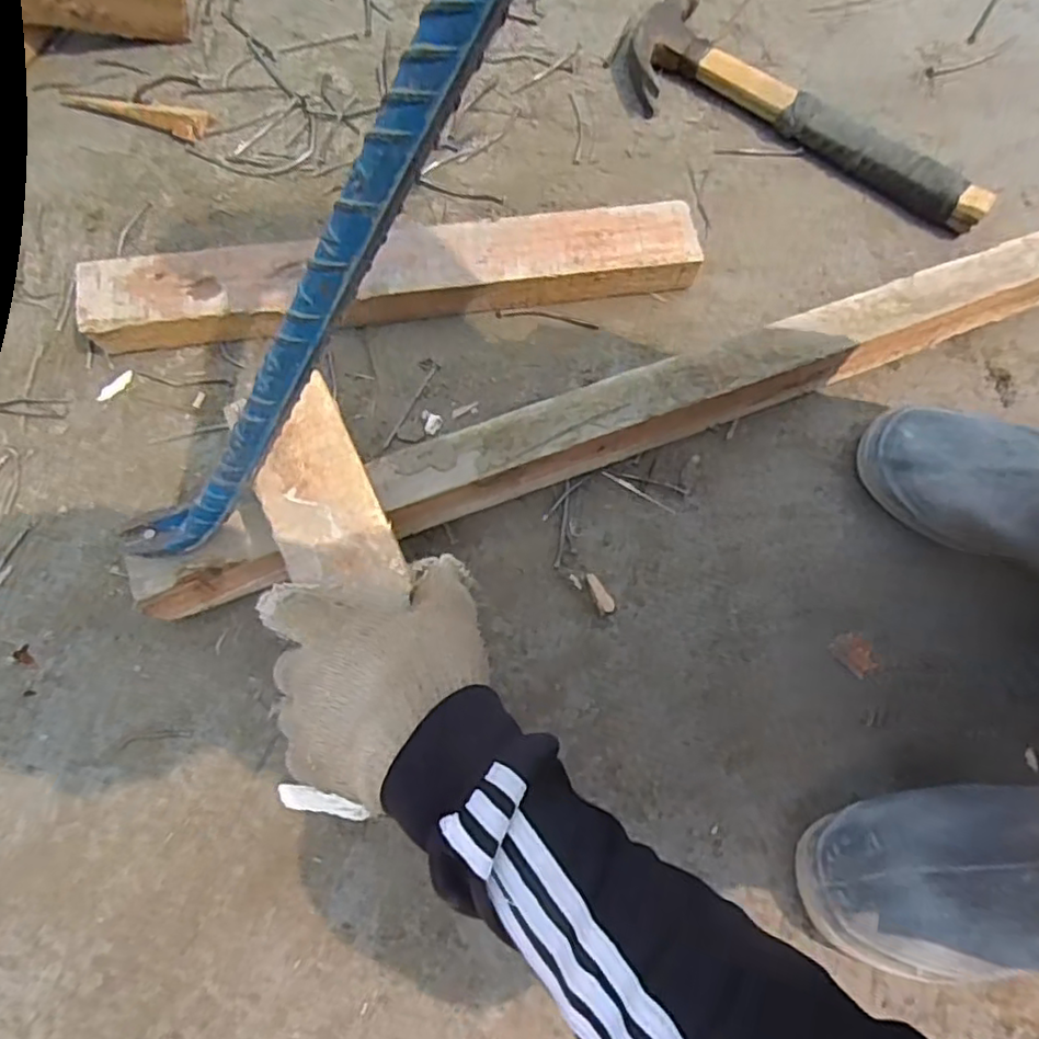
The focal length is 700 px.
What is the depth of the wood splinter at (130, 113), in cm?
59.3
